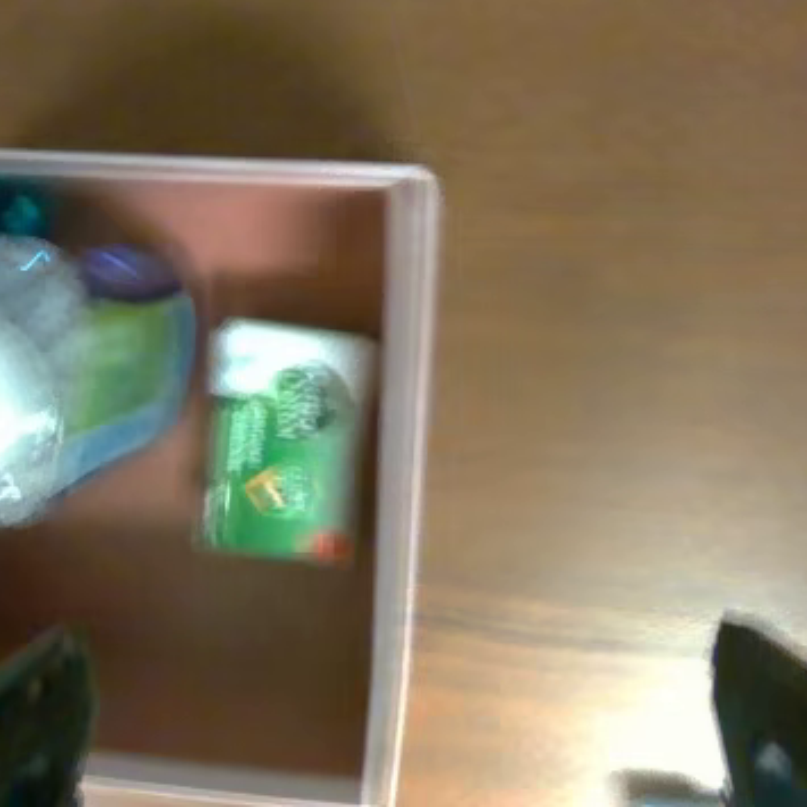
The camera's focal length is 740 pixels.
Horizontal direction the green Dettol soap bar must be moved in the image to align with the gripper: right.
Horizontally, the gripper falls on this side of the container @ (251, 649) in the photo: right
